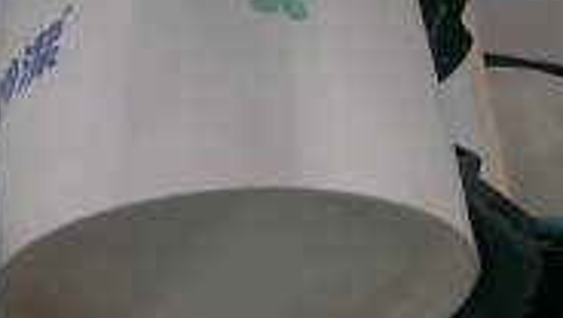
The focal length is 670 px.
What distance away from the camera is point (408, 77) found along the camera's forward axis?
67mm

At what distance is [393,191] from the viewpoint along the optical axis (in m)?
0.061

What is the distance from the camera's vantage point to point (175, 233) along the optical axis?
0.197 ft

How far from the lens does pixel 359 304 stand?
7.9 centimetres

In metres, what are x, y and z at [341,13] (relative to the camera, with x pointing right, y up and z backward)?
(0.005, 0.013, -0.063)

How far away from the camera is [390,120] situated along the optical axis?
0.208 feet

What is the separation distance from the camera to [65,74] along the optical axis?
0.189 ft

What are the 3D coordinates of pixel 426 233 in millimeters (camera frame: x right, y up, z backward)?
(13, -7, -67)

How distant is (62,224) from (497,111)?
0.363 metres

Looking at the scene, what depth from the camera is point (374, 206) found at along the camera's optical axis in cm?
6.1

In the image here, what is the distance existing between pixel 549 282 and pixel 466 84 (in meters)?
0.165

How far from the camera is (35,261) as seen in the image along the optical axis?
0.061 m

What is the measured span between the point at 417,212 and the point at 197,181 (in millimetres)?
21

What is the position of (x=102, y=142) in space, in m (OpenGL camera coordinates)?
(-0.015, 0.001, -0.056)

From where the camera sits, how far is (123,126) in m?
0.055

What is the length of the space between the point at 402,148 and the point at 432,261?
1.5cm

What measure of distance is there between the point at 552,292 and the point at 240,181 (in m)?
0.038
